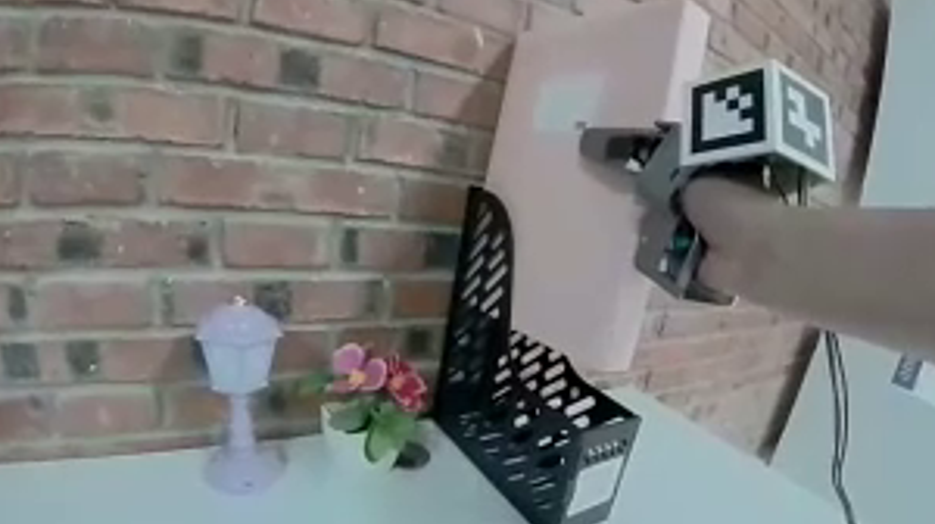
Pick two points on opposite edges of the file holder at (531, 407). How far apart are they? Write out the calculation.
Physical size ~ 31.7 cm
Edges: (452, 285), (600, 523)
Apparent size = sqrt((600 - 452)**2 + (523 - 285)**2) = 280 px
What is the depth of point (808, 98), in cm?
24.8
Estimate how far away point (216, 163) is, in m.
0.395
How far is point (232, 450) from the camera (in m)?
0.430
